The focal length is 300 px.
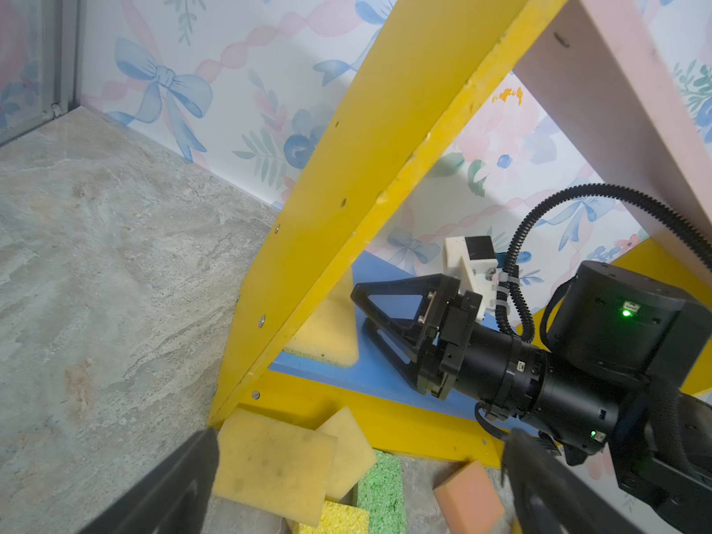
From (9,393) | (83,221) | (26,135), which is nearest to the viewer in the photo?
(9,393)

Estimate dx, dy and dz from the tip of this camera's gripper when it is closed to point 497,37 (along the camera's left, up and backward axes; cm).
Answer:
(-5.3, 13.4, -2.2)

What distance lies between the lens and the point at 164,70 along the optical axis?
49.8 centimetres

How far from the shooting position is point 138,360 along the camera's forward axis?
1.031 feet

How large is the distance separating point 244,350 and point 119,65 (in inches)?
19.99

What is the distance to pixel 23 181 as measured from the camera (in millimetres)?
361

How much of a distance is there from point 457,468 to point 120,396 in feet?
1.538

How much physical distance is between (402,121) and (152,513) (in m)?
0.171

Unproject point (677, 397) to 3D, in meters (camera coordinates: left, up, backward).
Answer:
(-0.201, -0.076, -0.182)

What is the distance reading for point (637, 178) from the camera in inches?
9.08

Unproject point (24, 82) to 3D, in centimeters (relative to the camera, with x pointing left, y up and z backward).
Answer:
(47.6, 24.8, -44.2)

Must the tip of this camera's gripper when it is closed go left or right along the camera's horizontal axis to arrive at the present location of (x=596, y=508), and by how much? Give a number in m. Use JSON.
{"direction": "right", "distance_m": 0.050}

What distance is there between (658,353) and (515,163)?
0.538 m

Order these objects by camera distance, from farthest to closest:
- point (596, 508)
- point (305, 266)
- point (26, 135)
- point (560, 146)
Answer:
point (560, 146) > point (26, 135) > point (305, 266) > point (596, 508)

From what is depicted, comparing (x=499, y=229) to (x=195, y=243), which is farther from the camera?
(x=499, y=229)

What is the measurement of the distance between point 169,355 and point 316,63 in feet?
1.521

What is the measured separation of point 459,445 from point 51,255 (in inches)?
23.76

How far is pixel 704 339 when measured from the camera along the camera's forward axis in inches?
6.76

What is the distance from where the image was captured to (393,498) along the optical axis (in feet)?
1.179

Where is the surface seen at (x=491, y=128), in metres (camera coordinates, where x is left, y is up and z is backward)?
(-0.263, 0.250, -0.584)

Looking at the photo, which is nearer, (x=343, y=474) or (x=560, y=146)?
(x=343, y=474)

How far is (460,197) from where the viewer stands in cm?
67.1

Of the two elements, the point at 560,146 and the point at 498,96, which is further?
the point at 560,146

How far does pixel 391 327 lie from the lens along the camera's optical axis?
24.2 centimetres

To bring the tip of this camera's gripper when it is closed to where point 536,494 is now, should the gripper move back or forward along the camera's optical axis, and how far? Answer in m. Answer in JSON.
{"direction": "back", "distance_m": 0.017}

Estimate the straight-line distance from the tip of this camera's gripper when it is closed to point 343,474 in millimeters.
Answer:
291

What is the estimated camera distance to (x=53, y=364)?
274 mm
